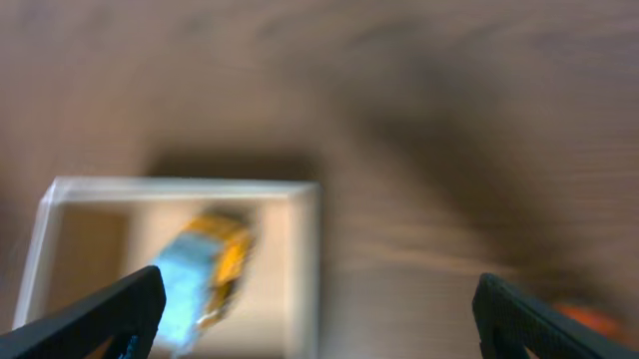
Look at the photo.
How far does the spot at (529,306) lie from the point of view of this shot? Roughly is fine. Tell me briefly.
Estimated at 7cm.
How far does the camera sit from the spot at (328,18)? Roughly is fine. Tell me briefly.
Around 40cm.
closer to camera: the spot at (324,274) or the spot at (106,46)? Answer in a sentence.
The spot at (324,274) is nearer the lens.
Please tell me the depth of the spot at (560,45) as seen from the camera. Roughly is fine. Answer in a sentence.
The spot at (560,45) sits about 39cm away.
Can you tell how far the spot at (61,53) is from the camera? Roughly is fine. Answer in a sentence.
It's about 40cm away.
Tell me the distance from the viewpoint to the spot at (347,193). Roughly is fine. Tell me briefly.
Depth: 35cm.
